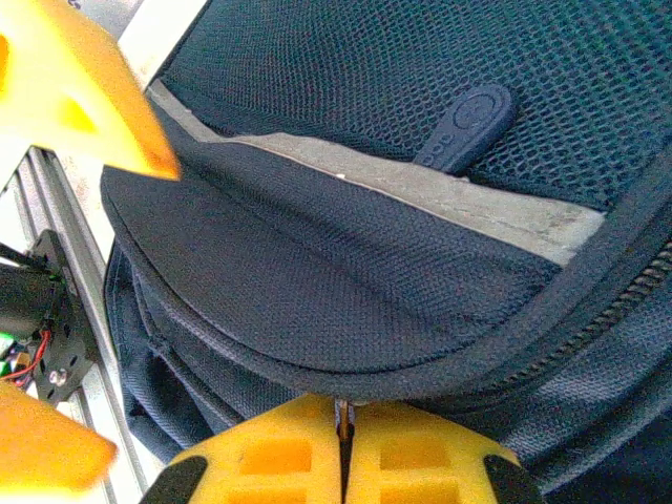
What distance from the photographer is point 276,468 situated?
7.0 centimetres

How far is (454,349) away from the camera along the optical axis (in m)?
0.071

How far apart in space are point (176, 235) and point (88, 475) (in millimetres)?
58

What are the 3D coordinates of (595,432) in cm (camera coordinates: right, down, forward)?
(5.2, 3.5, 8.2)

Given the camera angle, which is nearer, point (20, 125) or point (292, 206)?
point (20, 125)

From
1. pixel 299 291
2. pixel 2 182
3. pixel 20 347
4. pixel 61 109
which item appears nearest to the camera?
pixel 61 109

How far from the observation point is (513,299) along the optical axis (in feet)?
0.237

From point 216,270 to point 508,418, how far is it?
7.3 cm

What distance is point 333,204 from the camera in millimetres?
99

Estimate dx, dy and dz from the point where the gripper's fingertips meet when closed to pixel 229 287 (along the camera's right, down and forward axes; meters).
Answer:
(-0.025, -0.028, 0.002)

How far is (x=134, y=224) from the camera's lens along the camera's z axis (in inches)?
4.64

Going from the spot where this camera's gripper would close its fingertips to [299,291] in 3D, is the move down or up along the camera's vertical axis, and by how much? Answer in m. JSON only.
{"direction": "up", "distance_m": 0.028}

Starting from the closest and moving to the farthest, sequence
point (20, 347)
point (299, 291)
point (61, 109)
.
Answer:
point (61, 109), point (299, 291), point (20, 347)

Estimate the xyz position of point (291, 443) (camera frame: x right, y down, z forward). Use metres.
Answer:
(-0.008, 0.032, 0.070)

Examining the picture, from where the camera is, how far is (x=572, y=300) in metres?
0.069

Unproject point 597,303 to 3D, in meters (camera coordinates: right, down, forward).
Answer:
(0.046, 0.008, 0.071)

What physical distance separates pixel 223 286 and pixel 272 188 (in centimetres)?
3.1

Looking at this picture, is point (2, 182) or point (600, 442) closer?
point (600, 442)

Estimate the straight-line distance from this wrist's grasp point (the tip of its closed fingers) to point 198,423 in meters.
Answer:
0.082

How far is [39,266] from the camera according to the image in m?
0.393

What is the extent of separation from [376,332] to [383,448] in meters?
0.020

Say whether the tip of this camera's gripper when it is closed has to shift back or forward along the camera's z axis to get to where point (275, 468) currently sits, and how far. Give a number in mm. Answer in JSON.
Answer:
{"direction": "back", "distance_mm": 23}

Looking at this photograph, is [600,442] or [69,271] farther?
[69,271]

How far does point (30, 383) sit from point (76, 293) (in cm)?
8.8

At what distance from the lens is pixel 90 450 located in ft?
0.287

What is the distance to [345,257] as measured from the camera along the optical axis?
9.3 centimetres

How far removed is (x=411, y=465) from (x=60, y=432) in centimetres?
7.7
